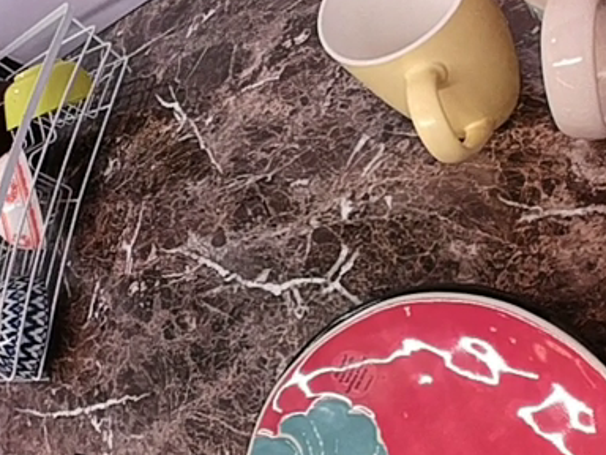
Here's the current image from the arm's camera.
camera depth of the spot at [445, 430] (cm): 24
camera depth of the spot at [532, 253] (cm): 26
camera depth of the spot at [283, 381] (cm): 28
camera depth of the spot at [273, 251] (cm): 37
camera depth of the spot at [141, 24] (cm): 63
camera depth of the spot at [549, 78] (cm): 15
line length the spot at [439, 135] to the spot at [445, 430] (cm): 14
